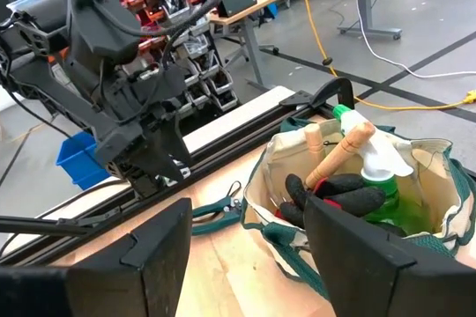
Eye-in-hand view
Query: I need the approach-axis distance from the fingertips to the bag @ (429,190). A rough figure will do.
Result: about 0.13 m
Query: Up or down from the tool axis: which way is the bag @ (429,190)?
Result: down
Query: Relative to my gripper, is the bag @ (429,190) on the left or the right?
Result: right
